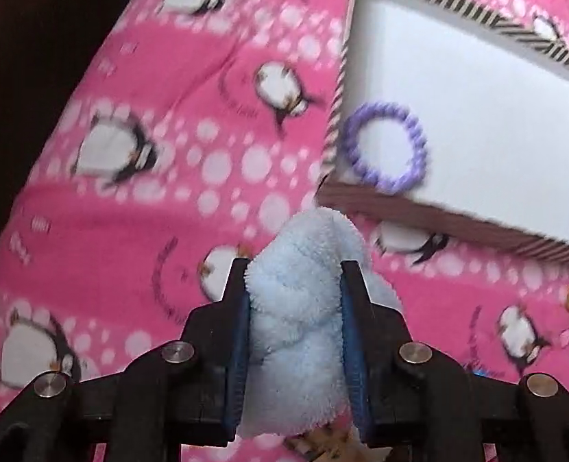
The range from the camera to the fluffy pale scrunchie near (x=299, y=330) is 10 centimeters.
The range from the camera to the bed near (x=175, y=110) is 25 centimeters.
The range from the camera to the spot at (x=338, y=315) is 11 centimeters.
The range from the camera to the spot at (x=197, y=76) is 27 centimeters.
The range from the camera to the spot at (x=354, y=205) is 25 centimeters.
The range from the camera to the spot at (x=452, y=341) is 24 centimeters.
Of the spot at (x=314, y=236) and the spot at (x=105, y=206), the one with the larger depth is the spot at (x=105, y=206).
